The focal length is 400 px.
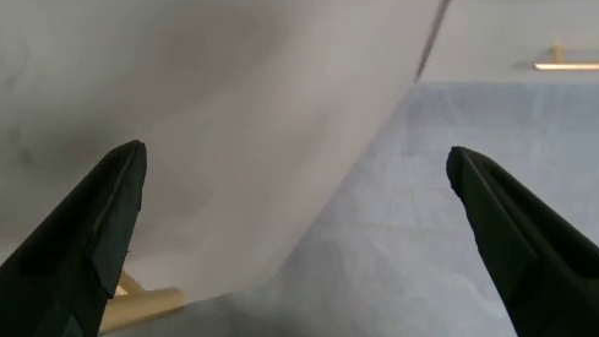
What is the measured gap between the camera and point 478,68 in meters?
0.535

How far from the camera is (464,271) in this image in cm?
66.5

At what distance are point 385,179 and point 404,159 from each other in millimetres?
48

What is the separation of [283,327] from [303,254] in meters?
0.127

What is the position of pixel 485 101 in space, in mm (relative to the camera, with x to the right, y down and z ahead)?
(314, -115, 704)

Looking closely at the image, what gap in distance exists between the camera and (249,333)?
0.689m

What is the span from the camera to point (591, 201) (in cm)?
66.3

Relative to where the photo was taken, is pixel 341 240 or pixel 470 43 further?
pixel 341 240

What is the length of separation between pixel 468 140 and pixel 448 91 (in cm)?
9.2

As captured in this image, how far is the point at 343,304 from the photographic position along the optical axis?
2.226 ft

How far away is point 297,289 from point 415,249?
0.210 metres

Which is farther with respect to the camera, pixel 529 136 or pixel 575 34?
pixel 529 136

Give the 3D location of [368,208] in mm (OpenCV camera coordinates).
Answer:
(117, 70, 707)

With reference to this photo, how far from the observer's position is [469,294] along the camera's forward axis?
657 mm

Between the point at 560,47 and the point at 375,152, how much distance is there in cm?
31.9

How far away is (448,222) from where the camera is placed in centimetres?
68.4

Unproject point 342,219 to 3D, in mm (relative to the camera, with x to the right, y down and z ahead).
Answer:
(73, 89, 709)

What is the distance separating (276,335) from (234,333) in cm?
7.4

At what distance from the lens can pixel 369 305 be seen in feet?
2.207

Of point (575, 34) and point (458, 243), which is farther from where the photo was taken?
point (458, 243)

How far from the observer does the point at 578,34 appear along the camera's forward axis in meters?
0.449
